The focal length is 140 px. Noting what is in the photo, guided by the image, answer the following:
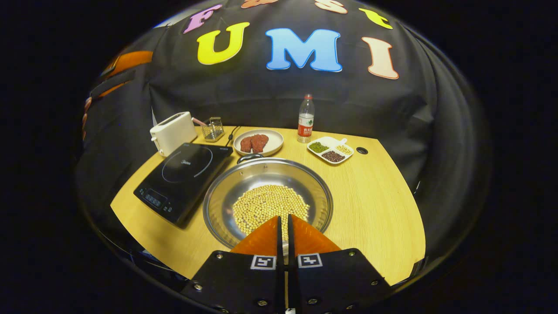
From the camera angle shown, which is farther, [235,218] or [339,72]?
[339,72]

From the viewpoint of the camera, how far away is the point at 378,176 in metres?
0.399

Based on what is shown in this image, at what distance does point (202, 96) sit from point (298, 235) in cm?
82.3

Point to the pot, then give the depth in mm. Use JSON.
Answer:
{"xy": [268, 196], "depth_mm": 342}

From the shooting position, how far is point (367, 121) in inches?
22.53

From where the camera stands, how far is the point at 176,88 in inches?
21.96

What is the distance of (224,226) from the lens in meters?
0.252

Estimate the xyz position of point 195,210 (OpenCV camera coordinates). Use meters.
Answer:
(-0.222, 0.150, 0.299)

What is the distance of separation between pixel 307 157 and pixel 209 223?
401mm

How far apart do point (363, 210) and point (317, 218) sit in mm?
143

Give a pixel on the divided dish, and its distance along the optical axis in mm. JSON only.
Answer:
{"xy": [332, 149], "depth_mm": 518}

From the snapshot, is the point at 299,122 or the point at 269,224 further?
the point at 299,122

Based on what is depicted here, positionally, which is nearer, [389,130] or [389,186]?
[389,186]

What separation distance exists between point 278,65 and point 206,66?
37.7cm

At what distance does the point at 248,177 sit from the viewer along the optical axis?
1.219 ft

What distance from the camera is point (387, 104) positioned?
47.4cm

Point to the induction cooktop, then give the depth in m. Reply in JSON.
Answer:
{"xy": [185, 174], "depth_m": 0.342}

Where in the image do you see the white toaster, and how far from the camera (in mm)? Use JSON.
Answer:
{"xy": [172, 132], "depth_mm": 448}

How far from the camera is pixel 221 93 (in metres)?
0.606

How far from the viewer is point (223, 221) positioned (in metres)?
0.264

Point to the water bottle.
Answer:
[306, 119]

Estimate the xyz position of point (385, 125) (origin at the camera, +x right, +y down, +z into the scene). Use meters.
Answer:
(0.539, -0.200, 0.546)
